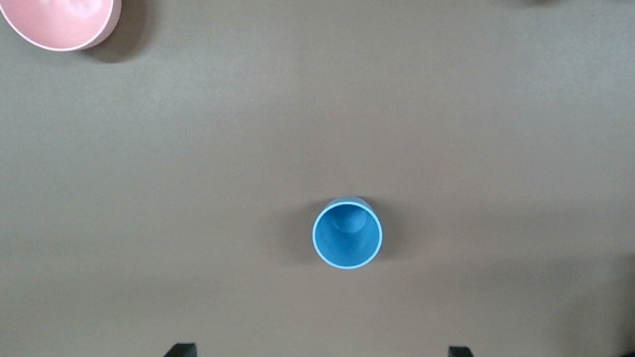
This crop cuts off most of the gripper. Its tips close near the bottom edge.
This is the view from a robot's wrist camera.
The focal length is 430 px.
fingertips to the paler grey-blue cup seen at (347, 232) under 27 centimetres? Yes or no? No
